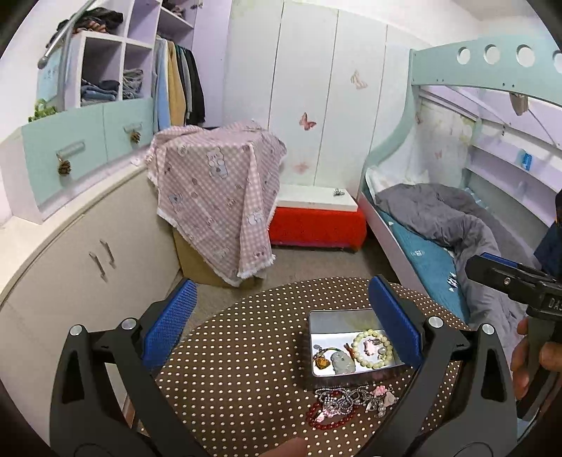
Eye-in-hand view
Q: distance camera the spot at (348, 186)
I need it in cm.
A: Roughly 168.8 cm.
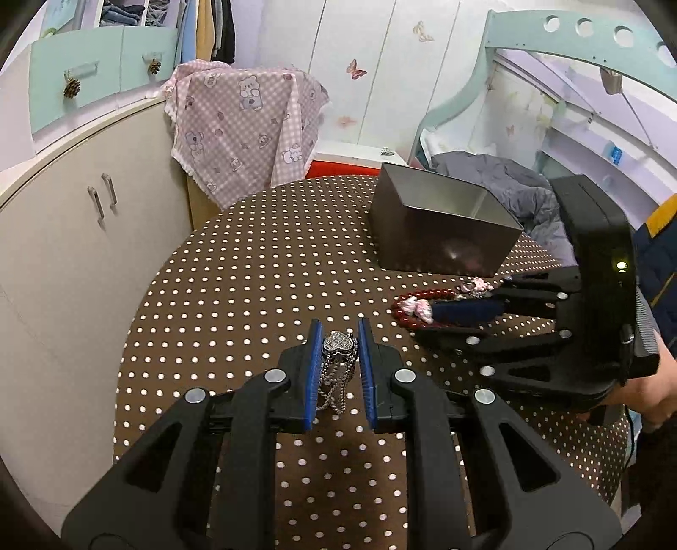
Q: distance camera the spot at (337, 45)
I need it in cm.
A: Roughly 114.0 cm.
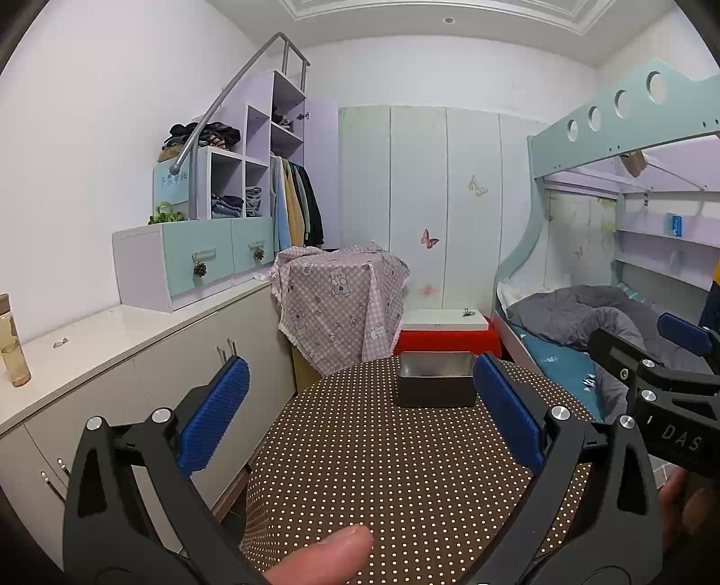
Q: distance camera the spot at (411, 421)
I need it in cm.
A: Roughly 41.1 cm.
